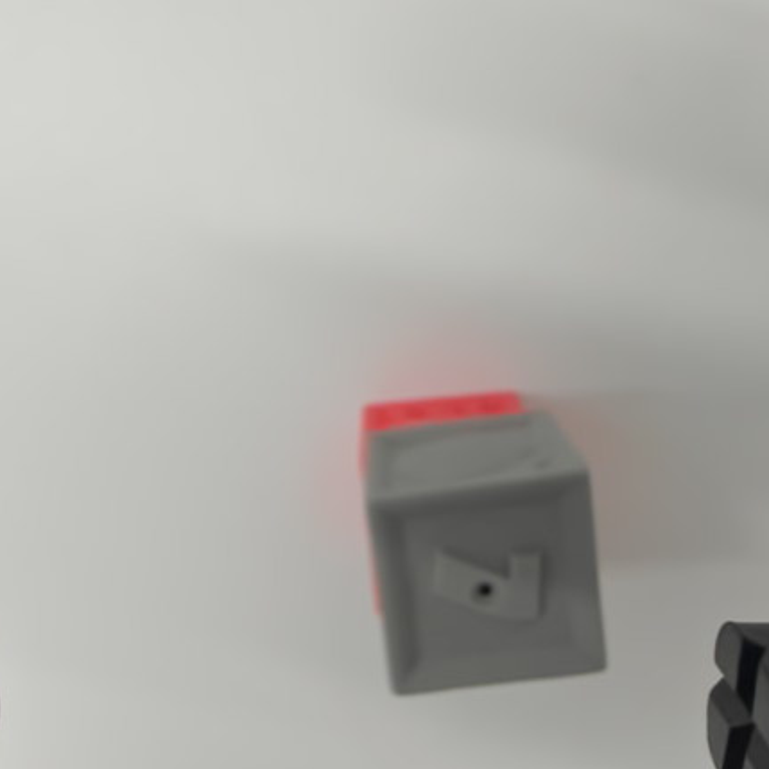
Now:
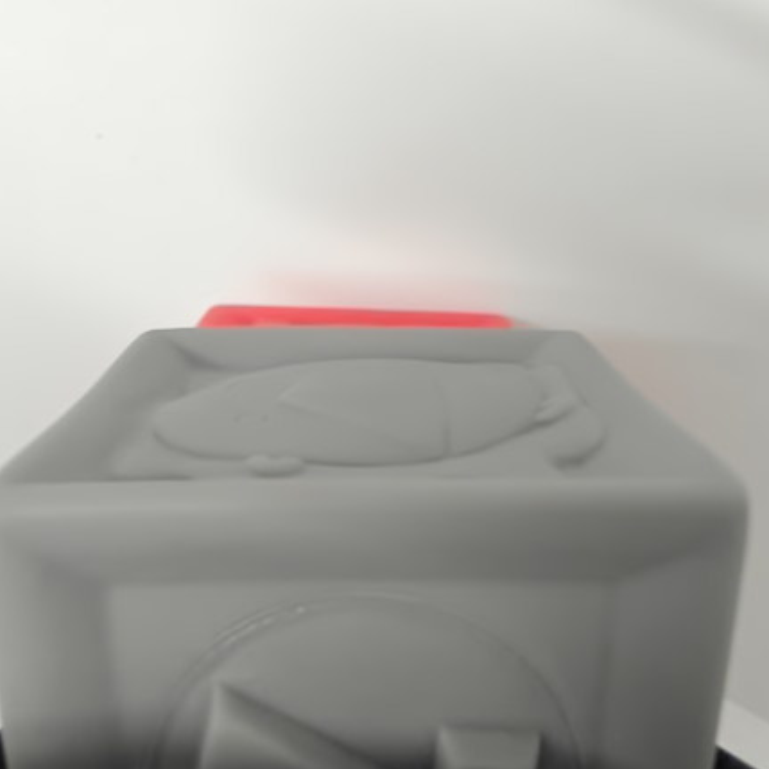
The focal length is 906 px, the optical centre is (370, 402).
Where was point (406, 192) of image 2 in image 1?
[459, 337]
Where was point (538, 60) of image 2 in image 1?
[516, 266]
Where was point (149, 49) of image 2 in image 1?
[326, 288]
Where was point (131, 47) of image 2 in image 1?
[317, 288]
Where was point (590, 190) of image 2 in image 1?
[552, 324]
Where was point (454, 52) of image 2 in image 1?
[474, 269]
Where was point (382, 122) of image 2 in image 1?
[443, 305]
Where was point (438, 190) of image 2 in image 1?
[475, 334]
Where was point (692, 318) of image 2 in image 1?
[615, 379]
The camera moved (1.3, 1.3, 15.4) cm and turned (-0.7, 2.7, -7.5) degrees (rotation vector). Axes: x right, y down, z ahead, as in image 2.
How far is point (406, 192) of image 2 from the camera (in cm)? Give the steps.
Same point in image 1: (459, 337)
Lens distortion: small
With the camera's turn undone = (459, 337) rotated by (0.7, -2.7, 7.5) degrees = (425, 336)
Parallax in y = 336 - 192 = 144 px
Pixels from centre = 336 - 402 = -66 px
Depth = (focal length × move down - pixels from centre × move ahead) / parallax = (906 × 1.3 - (-66) × 15.4) / 144 = (1177.8 - (-1016.4)) / 144 = 2194.2 / 144 = 15.2 cm
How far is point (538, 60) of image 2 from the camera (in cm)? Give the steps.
Same point in image 1: (516, 266)
Lens distortion: small
With the camera's turn undone = (516, 266) rotated by (0.7, -2.7, 7.5) degrees = (490, 273)
Parallax in y = 273 - 60 = 213 px
Pixels from centre = 273 - 402 = -129 px
Depth = (focal length × move down - pixels from centre × move ahead) / parallax = (906 × 1.3 - (-129) × 15.4) / 213 = (1177.8 - (-1986.6)) / 213 = 3164.4 / 213 = 14.9 cm
